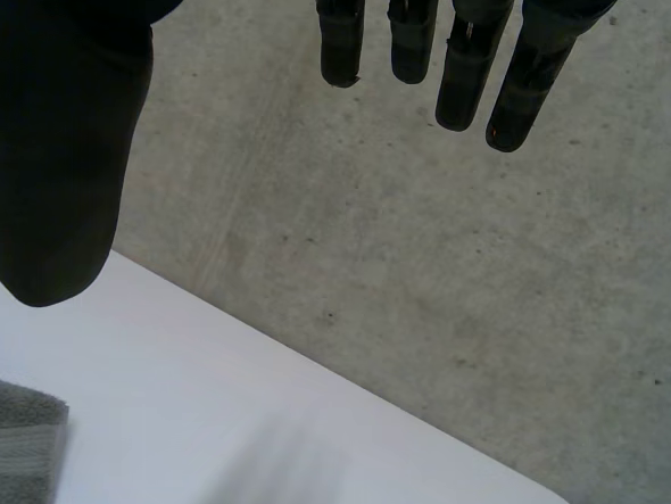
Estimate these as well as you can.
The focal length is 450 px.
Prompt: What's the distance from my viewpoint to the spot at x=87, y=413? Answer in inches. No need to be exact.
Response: 17 inches

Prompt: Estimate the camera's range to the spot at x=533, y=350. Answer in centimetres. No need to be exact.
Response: 63 centimetres

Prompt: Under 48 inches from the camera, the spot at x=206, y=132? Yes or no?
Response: yes

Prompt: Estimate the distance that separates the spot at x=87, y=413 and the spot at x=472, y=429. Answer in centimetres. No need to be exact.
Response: 51 centimetres

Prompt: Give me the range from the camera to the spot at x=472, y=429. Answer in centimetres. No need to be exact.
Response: 67 centimetres

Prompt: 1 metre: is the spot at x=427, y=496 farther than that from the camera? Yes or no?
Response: no

